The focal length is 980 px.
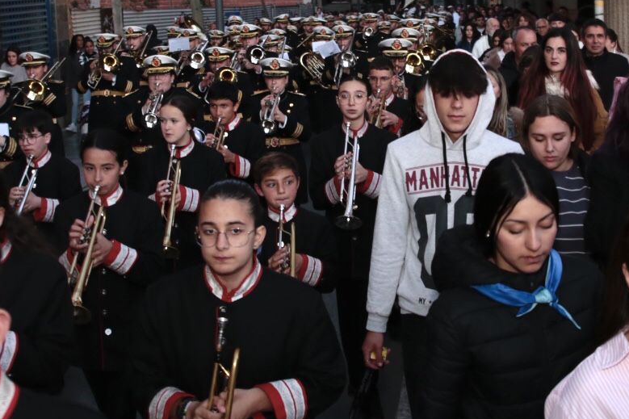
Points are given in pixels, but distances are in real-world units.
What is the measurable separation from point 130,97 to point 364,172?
439cm

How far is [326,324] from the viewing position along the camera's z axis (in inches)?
136

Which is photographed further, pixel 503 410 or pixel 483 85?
pixel 483 85

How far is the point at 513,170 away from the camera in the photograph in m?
2.86

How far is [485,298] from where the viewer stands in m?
2.84

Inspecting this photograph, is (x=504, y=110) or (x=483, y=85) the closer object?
(x=483, y=85)

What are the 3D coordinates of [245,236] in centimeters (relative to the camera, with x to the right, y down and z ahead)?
(-22, 9, 331)

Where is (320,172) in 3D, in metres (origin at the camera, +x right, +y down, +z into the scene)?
(0.04, -0.26, 6.66)

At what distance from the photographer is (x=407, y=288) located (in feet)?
14.1

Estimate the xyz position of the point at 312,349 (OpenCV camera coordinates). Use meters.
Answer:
(0.00, 0.46, 3.35)

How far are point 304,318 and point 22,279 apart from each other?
1151 mm

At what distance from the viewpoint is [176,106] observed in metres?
6.30

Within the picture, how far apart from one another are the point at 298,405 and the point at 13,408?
120 centimetres

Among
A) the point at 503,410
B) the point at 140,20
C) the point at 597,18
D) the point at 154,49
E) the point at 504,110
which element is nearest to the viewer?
the point at 503,410

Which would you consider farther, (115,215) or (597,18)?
(597,18)

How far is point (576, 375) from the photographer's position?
239 cm

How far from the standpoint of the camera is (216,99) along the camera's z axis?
24.9 feet

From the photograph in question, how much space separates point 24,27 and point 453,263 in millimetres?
19129

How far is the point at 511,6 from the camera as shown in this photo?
3640 centimetres

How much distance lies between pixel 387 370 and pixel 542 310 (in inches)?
152

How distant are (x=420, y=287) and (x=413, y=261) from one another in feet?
0.45

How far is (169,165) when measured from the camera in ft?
20.6

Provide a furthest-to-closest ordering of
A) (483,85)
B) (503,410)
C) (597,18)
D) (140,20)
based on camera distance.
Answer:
1. (140,20)
2. (597,18)
3. (483,85)
4. (503,410)
